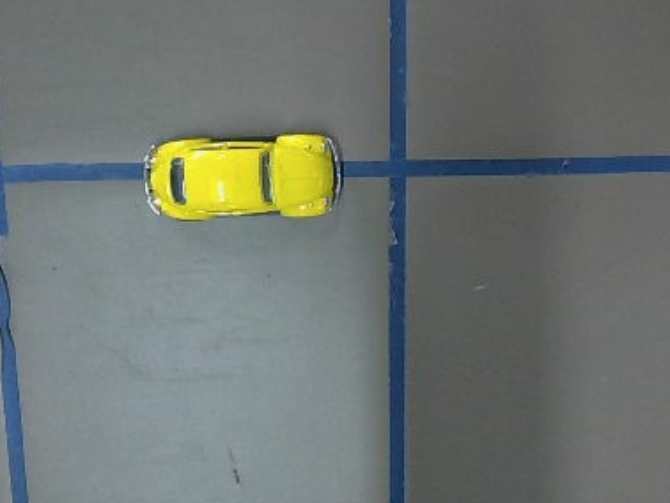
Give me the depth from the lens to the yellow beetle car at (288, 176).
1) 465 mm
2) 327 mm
1
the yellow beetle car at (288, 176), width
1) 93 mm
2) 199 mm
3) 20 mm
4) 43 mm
4
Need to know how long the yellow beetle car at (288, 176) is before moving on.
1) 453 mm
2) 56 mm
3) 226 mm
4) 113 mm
4
